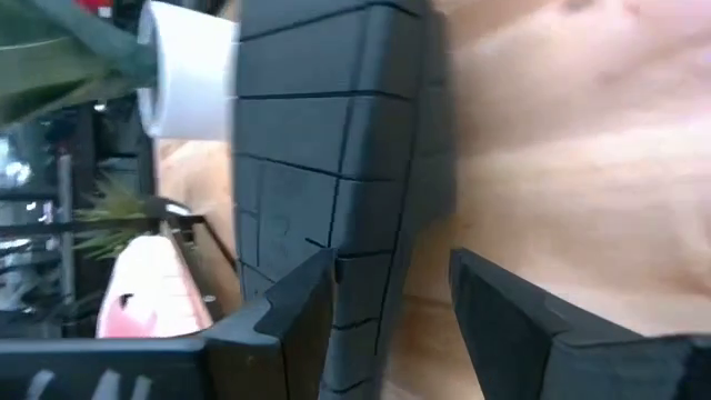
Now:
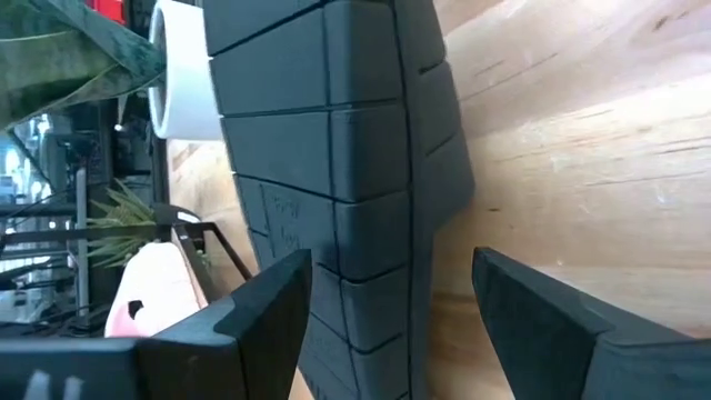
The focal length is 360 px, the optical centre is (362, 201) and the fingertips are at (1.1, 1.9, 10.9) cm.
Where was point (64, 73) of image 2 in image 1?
[59, 77]
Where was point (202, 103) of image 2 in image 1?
[196, 107]
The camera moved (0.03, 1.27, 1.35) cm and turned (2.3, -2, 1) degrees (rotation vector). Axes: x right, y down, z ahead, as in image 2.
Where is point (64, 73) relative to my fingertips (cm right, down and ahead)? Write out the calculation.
Match in image 1: (59, 77)
Lens distortion: small
With the camera's turn undone = (59, 77) rotated by (-2.3, 2, -1) degrees = (82, 101)
Parallax in y = 101 - 73 = 28 px
Pixels from centre = 101 - 201 = -100 px
Depth = (focal length * move down - pixels from centre * move ahead) / parallax = (360 * 1.27 - (-100) * 1.35) / 28 = (457.2 - (-135)) / 28 = 592.2 / 28 = 21.2 cm
Right of the camera: about -17.8 cm
Down from the camera: about -7.6 cm
Offset = (right, down, depth) - fingertips = (-17.8, -7.6, 21.2) - (1.1, 1.9, 10.9) = (-18.9, -9.5, 10.3) cm
Between the fingers? no
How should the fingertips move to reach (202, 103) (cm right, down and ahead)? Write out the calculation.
Match in image 1: (196, 107)
Lens distortion: small
With the camera's turn undone = (196, 107) rotated by (-2.3, 2, -1) degrees = (211, 126)
Parallax in y = 126 - 103 = 23 px
Pixels from centre = 126 - 201 = -75 px
Depth = (focal length * move down - pixels from centre * move ahead) / parallax = (360 * 1.27 - (-75) * 1.35) / 23 = (457.2 - (-101.25)) / 23 = 558.45 / 23 = 24.3 cm
Right of the camera = (x - centre x) * depth / focal length = (202 - 362) * 24.3 / 360 = -10.8 cm
Down from the camera = (y - centre y) * depth / focal length = (103 - 201) * 24.3 / 360 = -6.6 cm
Offset = (right, down, depth) - fingertips = (-10.8, -6.6, 24.3) - (1.1, 1.9, 10.9) = (-11.9, -8.5, 13.4) cm
Between the fingers? no
